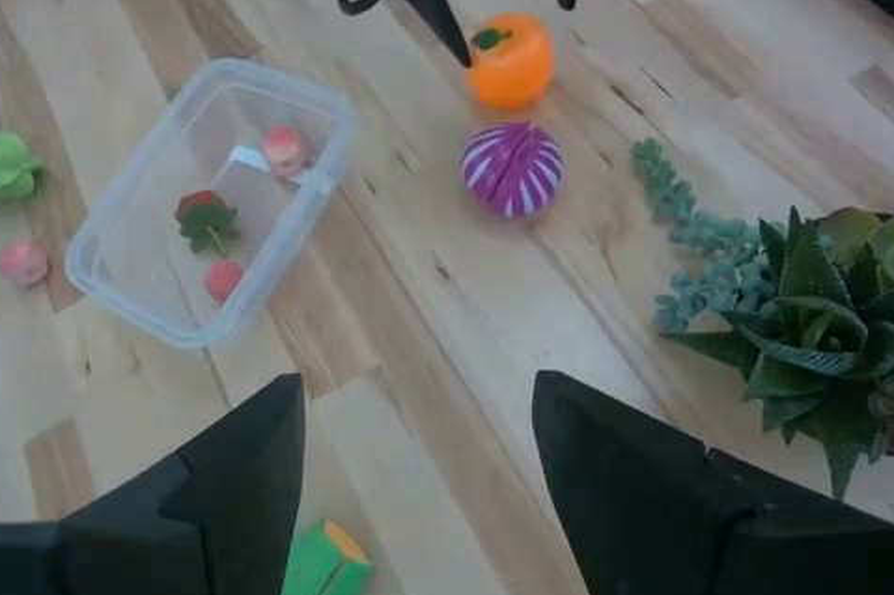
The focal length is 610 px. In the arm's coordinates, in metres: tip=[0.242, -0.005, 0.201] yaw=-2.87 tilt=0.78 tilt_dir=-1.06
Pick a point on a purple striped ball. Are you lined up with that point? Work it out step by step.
Purple striped ball: at (512, 166)
Going straight down, the gripper lands at: (481, 490)
Offset right in the picture ≈ 0.029 m
Offset up in the picture ≈ 0.161 m
Picture right, in the arm's axes = (cos(yaw), sin(yaw)) = (cos(-2.87), sin(-2.87)) = (-0.963, -0.268)
Picture up, in the arm's axes = (-sin(yaw), cos(yaw)) = (0.268, -0.963)
Move = offset right · picture right + offset up · picture up = 0.029 · (-0.963, -0.268) + 0.161 · (0.268, -0.963) = (0.015, -0.163) m
Goal = tip + move = (0.242, -0.005) + (0.015, -0.163) = (0.257, -0.168) m
Distance to move = √(0.015² + (-0.163)²) = 0.164 m
Lined up (within 0.02 m)? 0.164 ≥ 0.02, so no
